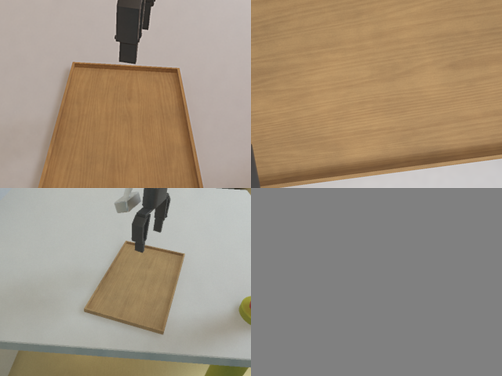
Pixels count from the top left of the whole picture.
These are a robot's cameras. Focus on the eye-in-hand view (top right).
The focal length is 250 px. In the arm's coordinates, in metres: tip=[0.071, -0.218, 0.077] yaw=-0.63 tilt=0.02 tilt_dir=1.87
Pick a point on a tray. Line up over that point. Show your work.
Tray: pixel (368, 77)
Spot straight below the gripper: (382, 77)
Offset right in the image ≈ -0.010 m
Offset up in the image ≈ 0.000 m
Image right, in the arm's axes = (cos(yaw), sin(yaw)) = (cos(-0.63), sin(-0.63)) = (0.808, -0.589)
Image up, in the arm's axes = (-sin(yaw), cos(yaw)) = (0.589, 0.808)
Move = offset right × image right + offset up × image up = -0.010 × (0.808, -0.589) + 0.000 × (0.589, 0.808) = (-0.008, 0.006) m
Goal = tip + move = (0.071, -0.218) + (-0.008, 0.006) = (0.063, -0.212) m
Length of the move = √((-0.008)² + 0.006²) = 0.010 m
Lined up already (within 0.02 m)? 0.010 < 0.02, so yes
